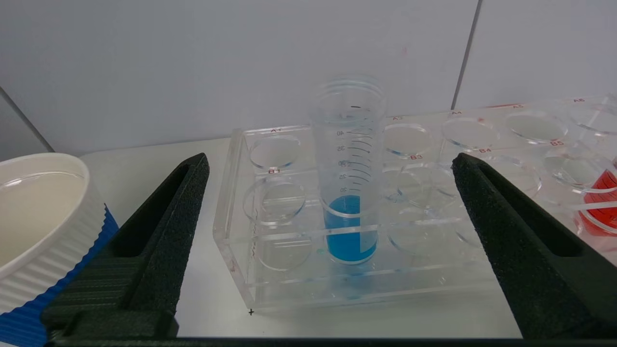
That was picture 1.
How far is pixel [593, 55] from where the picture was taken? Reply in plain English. From the lens, pixel [593, 55] is about 28.7 centimetres away.
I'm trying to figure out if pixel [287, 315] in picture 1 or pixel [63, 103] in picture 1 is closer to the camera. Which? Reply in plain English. When pixel [287, 315] in picture 1 and pixel [63, 103] in picture 1 are compared by distance to the camera, the closer is pixel [287, 315] in picture 1.
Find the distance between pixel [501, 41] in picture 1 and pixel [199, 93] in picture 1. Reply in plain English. The actual distance between pixel [501, 41] in picture 1 and pixel [199, 93] in picture 1 is close to 27.3 centimetres.
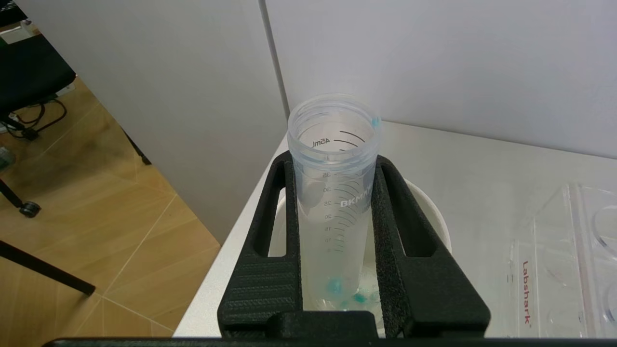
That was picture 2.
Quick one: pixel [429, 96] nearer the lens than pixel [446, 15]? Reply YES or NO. NO
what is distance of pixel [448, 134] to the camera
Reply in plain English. From the lens, pixel [448, 134] is about 29.2 centimetres away.
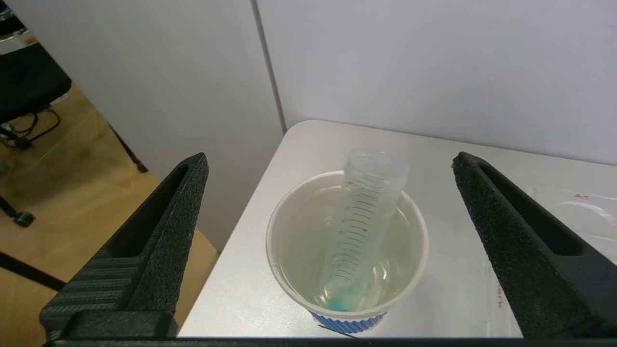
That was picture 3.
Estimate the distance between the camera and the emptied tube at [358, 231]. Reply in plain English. Along the camera's viewing axis, the emptied tube at [358, 231] is 17.5 centimetres out.
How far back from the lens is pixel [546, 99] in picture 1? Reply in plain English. The distance from the camera to pixel [546, 99] in picture 1 is 31.9 centimetres.
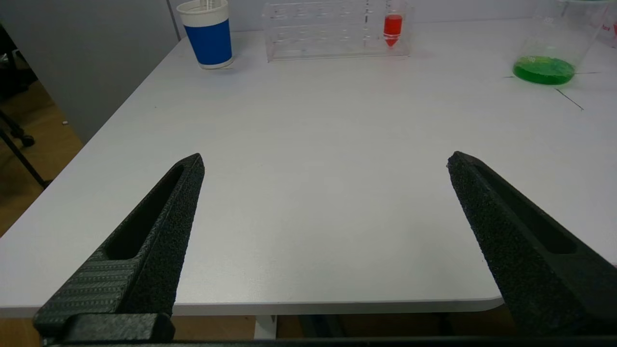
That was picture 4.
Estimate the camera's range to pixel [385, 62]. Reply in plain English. The picture puts pixel [385, 62] at a depth of 51.6 centimetres.
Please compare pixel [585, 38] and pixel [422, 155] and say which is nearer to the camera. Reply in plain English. Looking at pixel [585, 38] and pixel [422, 155], what sits nearer the lens is pixel [422, 155].
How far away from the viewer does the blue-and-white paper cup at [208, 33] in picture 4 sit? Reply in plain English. The estimated depth of the blue-and-white paper cup at [208, 33] in picture 4 from the camera is 48.8 centimetres.
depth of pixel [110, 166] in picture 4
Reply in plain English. The distance between the camera and pixel [110, 166] in picture 4 comes out to 35.3 centimetres.
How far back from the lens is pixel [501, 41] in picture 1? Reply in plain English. The estimated depth of pixel [501, 41] in picture 1 from the camera is 27.0 centimetres.
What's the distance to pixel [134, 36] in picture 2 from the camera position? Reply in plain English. Pixel [134, 36] in picture 2 sits 39.6 centimetres from the camera.
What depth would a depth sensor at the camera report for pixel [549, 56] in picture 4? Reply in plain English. The distance from the camera to pixel [549, 56] in picture 4 is 43.2 centimetres.
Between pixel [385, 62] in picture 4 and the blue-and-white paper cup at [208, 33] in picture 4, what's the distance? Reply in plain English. The actual distance between pixel [385, 62] in picture 4 and the blue-and-white paper cup at [208, 33] in picture 4 is close to 28.9 centimetres.
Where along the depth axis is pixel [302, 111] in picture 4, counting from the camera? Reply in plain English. The distance between the lens and pixel [302, 111] in picture 4 is 41.7 centimetres.
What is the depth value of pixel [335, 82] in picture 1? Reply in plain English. From where the picture was taken, pixel [335, 82] in picture 1 is about 28.6 centimetres away.
